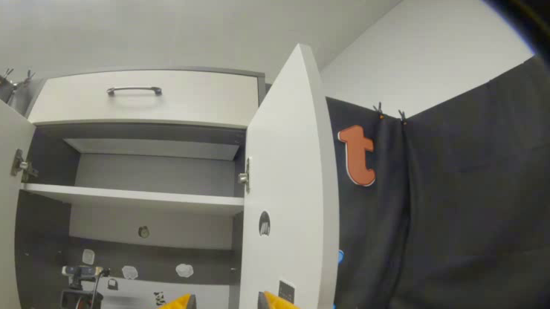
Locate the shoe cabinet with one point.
<141, 197>
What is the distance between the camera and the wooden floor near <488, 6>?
Not found
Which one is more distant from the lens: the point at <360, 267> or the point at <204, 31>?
The point at <204, 31>
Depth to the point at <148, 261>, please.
52.0 cm
